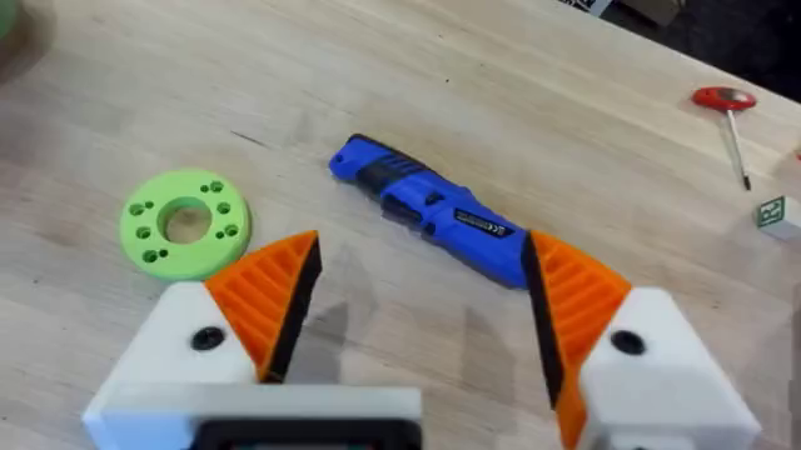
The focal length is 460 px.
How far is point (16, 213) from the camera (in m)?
0.34
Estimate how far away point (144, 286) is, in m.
0.34
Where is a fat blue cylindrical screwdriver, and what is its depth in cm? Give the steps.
Position in the image: (433, 210)
Edges: (421, 235), (453, 183)
Size in pixels = √((453 − 421)² + (235 − 183)²) = 61 px
Physical size ≈ 5.1 cm
Depth = focal length × physical size ÷ size in pixels = 460 × 5.1 ÷ 61 = 38.5 cm
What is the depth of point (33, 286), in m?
0.33
